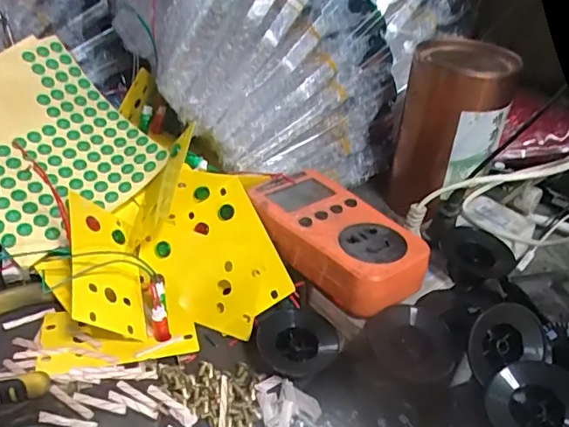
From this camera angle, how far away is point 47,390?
30.1cm

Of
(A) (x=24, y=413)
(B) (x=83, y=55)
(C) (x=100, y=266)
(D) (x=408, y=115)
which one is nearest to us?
(A) (x=24, y=413)

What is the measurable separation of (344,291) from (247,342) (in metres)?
0.07

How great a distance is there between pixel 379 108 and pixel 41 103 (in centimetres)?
28.8

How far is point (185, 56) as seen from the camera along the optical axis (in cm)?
40.3

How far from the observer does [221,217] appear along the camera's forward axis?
0.37 metres

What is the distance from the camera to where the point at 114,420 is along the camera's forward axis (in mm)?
291

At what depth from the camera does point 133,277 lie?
34.8cm

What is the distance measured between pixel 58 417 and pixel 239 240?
143mm

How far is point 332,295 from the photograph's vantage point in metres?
0.33

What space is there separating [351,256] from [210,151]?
18.3 centimetres

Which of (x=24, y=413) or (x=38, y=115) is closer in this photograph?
(x=24, y=413)

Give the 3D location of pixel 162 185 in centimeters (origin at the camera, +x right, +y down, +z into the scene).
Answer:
(-9.2, -2.1, 39.6)

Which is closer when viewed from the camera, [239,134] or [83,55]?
[239,134]

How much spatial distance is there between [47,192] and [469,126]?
12.54 inches

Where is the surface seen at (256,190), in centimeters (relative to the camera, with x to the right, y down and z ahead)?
(-2.0, -1.7, 37.6)

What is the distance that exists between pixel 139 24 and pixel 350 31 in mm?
205

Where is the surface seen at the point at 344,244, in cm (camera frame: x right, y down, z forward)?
(3.7, 1.9, 32.4)

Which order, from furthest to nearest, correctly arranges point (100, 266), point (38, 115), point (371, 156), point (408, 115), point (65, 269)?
point (371, 156) > point (408, 115) > point (38, 115) > point (65, 269) > point (100, 266)

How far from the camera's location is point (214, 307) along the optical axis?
0.35 metres

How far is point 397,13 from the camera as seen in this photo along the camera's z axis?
52.8cm

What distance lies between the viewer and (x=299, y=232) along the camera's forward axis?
0.33 m

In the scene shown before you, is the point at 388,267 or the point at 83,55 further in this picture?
the point at 83,55
